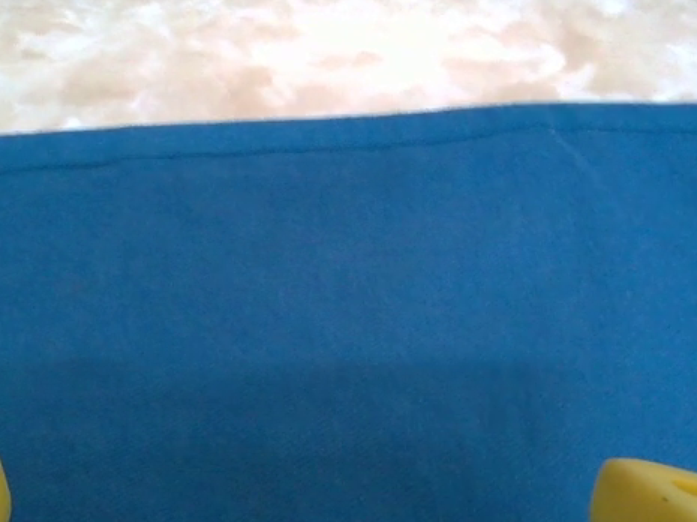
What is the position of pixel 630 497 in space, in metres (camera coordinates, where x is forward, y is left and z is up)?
(0.089, -0.041, -0.034)

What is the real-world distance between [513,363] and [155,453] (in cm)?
9.7

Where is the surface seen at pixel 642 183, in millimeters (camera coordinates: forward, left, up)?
(209, -99, 26)

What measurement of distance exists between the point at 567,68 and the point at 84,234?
0.206 metres

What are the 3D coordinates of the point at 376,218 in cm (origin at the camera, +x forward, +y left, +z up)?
(19.2, -0.9, 1.4)

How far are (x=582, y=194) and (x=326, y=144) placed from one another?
0.291 feet

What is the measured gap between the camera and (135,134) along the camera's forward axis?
8.32 inches

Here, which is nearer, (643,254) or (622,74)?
(643,254)

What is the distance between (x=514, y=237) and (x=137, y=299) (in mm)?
118

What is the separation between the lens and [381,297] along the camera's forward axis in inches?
6.87

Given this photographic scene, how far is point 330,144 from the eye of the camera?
0.697 feet

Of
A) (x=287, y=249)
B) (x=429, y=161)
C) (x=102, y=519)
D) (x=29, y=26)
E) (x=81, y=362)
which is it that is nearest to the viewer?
(x=102, y=519)

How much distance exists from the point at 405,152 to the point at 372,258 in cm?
5.0

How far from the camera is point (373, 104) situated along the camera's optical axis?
0.236 metres

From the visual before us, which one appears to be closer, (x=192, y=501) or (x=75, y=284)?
(x=192, y=501)

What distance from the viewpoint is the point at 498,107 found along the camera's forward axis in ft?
0.761

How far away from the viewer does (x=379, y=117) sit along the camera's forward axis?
225mm

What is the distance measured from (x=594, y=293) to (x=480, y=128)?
0.076m

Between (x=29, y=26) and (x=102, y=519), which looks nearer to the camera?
(x=102, y=519)

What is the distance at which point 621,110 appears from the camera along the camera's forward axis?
0.770 ft

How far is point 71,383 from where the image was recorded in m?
0.150

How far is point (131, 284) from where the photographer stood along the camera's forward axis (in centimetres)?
17.0

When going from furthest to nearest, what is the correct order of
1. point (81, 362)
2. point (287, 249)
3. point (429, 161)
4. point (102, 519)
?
point (429, 161), point (287, 249), point (81, 362), point (102, 519)
